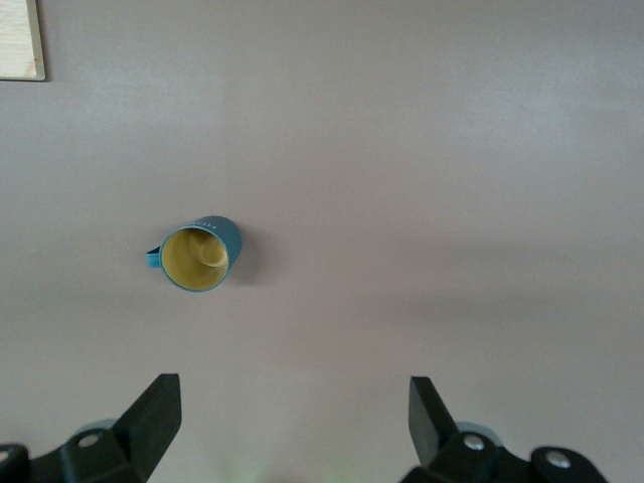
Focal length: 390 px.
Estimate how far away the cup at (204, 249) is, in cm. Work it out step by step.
Real span ≈ 11.2 cm
Opposite edges: (170, 279), (235, 223)
Apparent span = √((235 − 170)² + (279 − 223)²) = 86 px
Depth = focal length × real span ÷ apparent span = 390 × 11.2 ÷ 86 = 50.8 cm
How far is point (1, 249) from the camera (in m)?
0.541
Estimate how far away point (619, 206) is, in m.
0.539
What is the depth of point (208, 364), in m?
0.586
